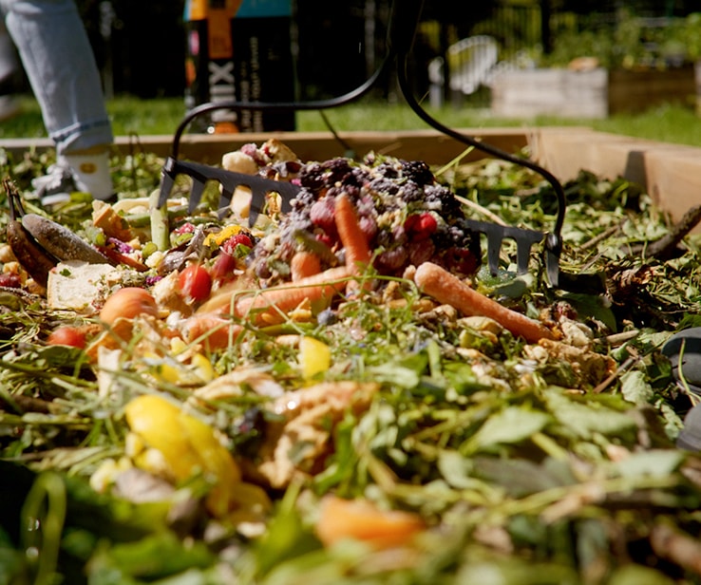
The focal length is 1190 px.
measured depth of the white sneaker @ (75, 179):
6 feet.
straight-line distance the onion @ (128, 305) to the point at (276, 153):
1 foot.
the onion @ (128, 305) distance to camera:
3 feet.
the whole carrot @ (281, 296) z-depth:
3 feet.
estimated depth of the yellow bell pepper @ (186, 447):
3 feet.
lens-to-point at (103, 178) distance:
6 feet.
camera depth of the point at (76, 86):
5 feet.
